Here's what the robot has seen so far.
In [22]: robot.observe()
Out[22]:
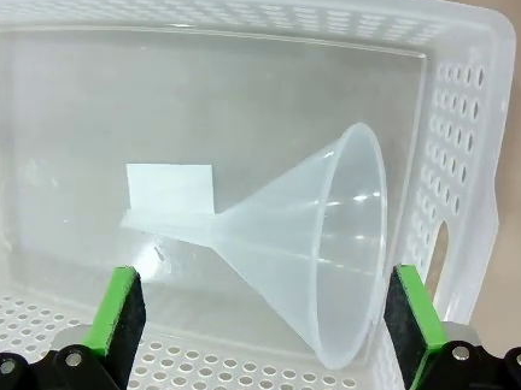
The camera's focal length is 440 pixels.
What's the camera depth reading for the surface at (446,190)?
I'd estimate 17.2 cm.

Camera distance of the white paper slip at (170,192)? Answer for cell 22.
Looks like 24.1 cm.

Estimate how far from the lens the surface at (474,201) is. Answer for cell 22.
The depth is 14.5 cm.

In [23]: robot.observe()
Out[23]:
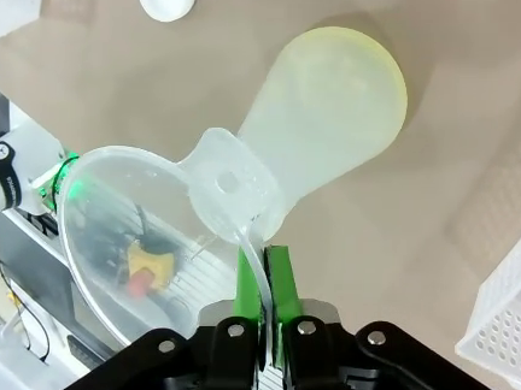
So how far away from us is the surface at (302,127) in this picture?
Approximately 34.2 cm.

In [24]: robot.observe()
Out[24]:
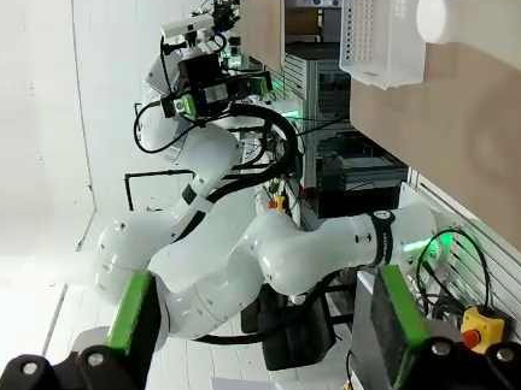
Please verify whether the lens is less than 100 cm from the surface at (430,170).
Yes

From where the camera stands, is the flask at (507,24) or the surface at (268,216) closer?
Looks like the flask at (507,24).

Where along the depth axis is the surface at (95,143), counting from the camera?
The depth is 432.6 cm.

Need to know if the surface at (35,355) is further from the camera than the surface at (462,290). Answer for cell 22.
Yes

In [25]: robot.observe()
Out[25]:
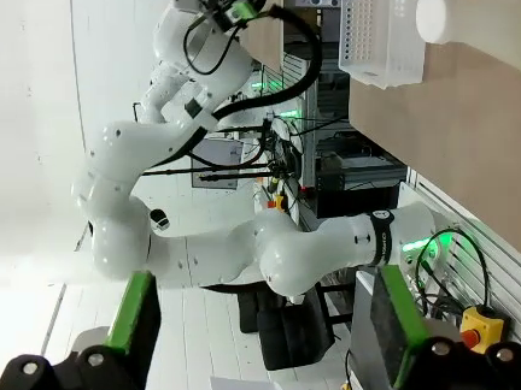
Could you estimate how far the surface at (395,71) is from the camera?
Close to 65.6 cm.

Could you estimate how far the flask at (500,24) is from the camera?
The camera is 33.6 cm from the flask at (500,24).

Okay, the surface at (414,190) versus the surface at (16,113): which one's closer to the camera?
The surface at (414,190) is closer.

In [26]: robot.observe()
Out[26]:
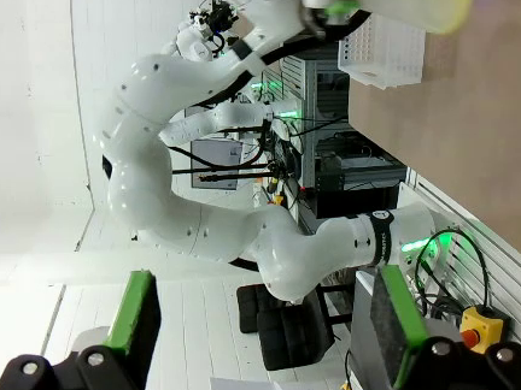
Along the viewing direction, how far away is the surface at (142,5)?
The depth is 396.2 cm.

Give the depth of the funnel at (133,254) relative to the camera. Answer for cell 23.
Estimated at 17.3 cm.

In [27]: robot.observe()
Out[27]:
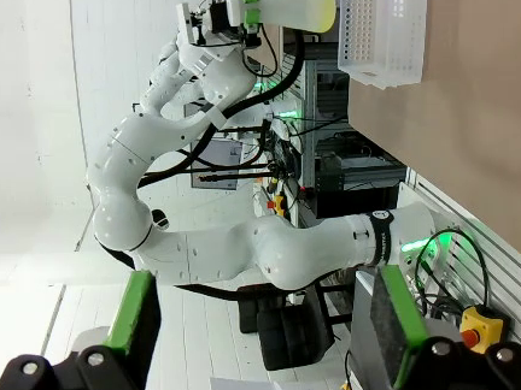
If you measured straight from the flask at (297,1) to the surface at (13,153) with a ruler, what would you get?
My estimate is 437.2 cm.

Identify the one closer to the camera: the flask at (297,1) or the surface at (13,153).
The nearer one is the flask at (297,1).

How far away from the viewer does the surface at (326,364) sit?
Roughly 259.5 cm from the viewpoint.

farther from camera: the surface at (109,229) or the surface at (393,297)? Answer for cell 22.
The surface at (109,229), it's more distant.

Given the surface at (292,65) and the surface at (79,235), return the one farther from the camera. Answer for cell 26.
The surface at (79,235) is the farther one.

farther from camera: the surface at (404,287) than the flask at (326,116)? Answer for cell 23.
Yes

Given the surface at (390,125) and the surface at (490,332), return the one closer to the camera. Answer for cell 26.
It's the surface at (490,332).

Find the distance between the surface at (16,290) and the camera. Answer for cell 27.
About 308.4 cm from the camera.

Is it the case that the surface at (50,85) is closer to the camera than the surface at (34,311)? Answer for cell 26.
No

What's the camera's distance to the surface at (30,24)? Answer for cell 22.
The surface at (30,24) sits about 22.4 cm away.

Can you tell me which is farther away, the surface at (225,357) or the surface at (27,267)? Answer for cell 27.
Looks like the surface at (27,267).

